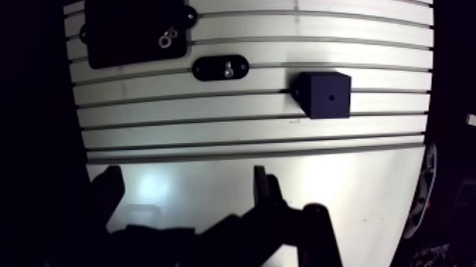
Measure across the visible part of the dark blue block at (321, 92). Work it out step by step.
True size: about 7.8 cm
Opposite edges: (321, 72), (321, 118)
Apparent size = 118 - 72 = 46 px
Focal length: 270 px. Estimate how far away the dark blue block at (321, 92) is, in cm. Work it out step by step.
Depth = focal length * true size / apparent size = 270 * 7.8 / 46 = 45.8 cm
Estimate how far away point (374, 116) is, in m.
0.526
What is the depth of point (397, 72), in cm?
49.0
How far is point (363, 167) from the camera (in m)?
0.557
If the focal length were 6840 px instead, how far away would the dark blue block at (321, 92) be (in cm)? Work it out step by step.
Depth = focal length * true size / apparent size = 6840 * 7.8 / 46 = 1159.8 cm
